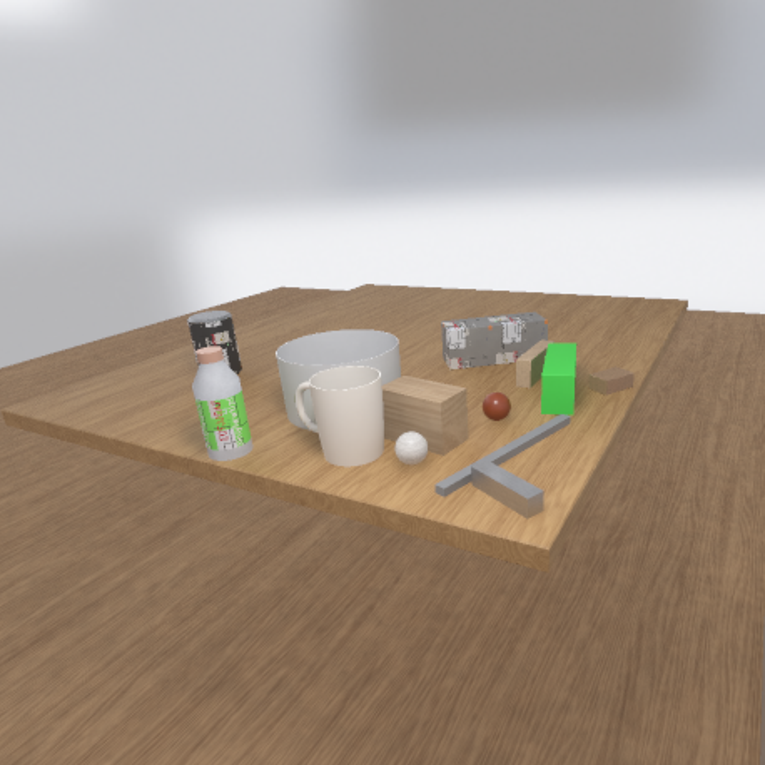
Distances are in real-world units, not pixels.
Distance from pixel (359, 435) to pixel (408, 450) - 62 mm
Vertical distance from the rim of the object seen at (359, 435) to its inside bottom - 100 mm
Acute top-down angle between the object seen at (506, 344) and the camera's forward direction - 86 deg
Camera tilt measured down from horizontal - 20 deg
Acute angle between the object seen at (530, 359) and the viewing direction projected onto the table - 36 deg
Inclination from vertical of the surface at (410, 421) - 0 deg
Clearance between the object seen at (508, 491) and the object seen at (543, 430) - 6 mm
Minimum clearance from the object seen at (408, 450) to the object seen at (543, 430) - 52 mm
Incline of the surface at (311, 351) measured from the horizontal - 89 deg
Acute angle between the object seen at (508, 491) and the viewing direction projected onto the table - 29 deg
